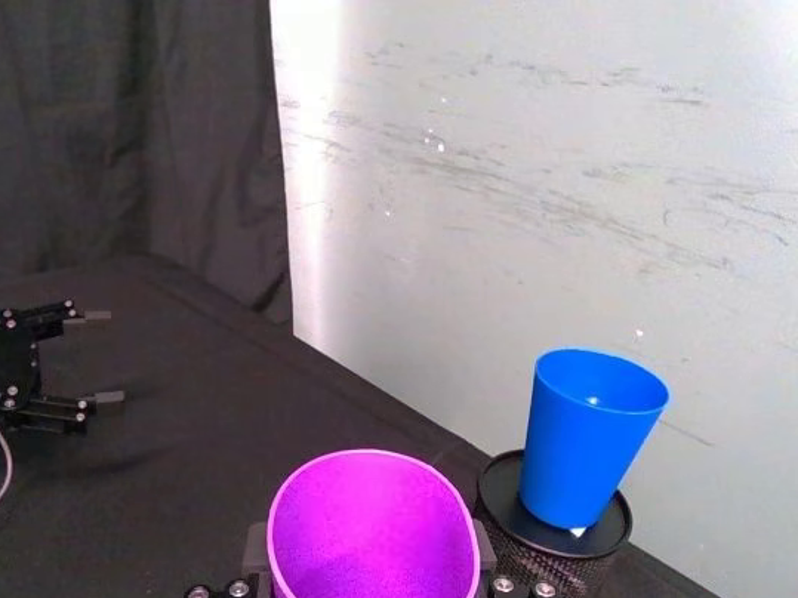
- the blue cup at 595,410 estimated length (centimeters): 9
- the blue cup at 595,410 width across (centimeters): 5
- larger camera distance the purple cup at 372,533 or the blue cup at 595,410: blue cup
